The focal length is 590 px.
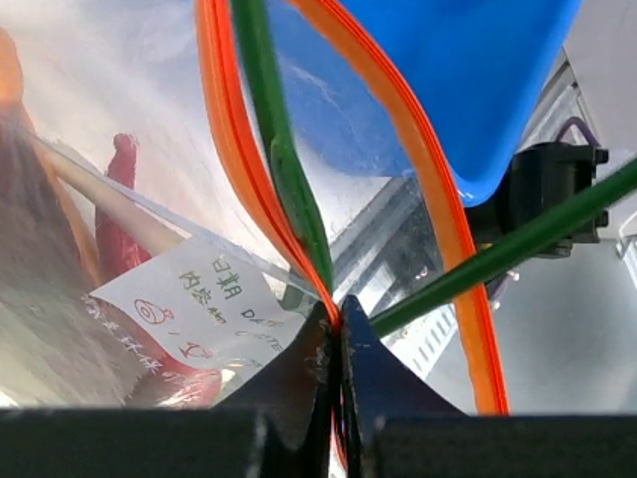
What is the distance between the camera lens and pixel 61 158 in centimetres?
33.7

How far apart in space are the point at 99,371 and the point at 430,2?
0.435m

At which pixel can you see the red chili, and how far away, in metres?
[123,179], 0.368 metres

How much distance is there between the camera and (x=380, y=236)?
0.499 m

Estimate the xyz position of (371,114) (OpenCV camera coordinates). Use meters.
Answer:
(0.041, -0.097, 0.458)

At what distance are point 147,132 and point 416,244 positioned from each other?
0.839 ft

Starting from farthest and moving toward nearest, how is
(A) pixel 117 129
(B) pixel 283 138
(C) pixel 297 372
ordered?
(A) pixel 117 129 > (B) pixel 283 138 > (C) pixel 297 372

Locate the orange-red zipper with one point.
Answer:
[220,111]

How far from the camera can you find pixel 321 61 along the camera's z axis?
1.424 feet

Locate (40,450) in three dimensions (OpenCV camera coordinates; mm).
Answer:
(-16, 12, 34)

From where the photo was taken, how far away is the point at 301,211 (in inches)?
5.71

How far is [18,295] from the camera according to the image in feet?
1.048

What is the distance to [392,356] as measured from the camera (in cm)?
10.3

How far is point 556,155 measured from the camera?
0.451 m

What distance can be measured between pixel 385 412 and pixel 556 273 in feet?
2.156

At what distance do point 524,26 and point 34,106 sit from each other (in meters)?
0.380

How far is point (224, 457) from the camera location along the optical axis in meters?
0.033

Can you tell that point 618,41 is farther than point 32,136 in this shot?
Yes

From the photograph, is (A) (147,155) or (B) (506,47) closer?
(A) (147,155)
